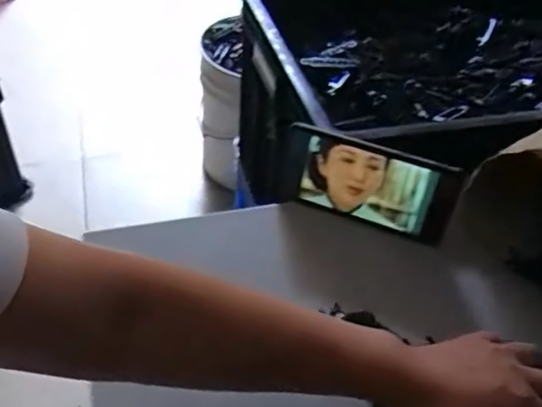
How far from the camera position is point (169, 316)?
0.300 metres

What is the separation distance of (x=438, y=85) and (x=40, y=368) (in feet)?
1.949

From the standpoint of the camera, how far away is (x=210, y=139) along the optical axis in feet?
4.540

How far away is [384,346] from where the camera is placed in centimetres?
36.1

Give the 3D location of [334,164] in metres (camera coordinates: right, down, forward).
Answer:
(0.063, -0.039, 0.536)

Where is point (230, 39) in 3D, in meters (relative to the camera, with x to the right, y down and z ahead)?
(-0.091, -0.368, 1.219)

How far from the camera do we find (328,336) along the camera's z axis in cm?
33.9

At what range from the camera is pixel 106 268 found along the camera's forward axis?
297 mm

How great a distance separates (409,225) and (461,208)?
5.3 centimetres

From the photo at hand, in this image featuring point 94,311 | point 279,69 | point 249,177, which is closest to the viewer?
point 94,311

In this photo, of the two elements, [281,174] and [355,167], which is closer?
[355,167]

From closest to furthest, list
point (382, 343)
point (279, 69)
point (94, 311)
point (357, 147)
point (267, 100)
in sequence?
point (94, 311)
point (382, 343)
point (357, 147)
point (279, 69)
point (267, 100)

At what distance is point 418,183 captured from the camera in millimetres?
505

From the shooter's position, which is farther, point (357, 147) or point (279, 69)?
point (279, 69)

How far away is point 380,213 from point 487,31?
0.403 m

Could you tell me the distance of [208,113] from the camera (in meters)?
1.307

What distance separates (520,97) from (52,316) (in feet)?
2.163

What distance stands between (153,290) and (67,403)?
0.793m

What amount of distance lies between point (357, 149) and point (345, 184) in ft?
0.135

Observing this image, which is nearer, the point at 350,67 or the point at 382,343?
the point at 382,343

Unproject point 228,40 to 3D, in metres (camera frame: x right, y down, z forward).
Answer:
(-0.097, -0.368, 1.228)

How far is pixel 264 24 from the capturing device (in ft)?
2.310

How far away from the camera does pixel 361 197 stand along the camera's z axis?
0.539 m
